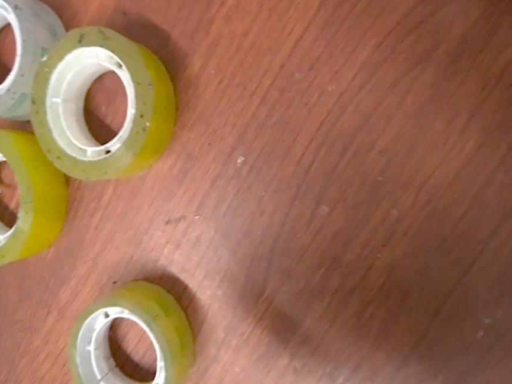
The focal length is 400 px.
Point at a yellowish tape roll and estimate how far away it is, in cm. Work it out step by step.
Location: (93, 51)
Edges: (31, 103), (174, 103)
Size in the image = 174 - 31 = 143 px
True size ~ 5.0 cm
Distance = focal length * true size / size in the image = 400 * 5.0 / 143 = 14.0 cm
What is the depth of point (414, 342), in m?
0.124
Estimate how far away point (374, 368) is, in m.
0.128
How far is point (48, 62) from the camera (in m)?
0.137
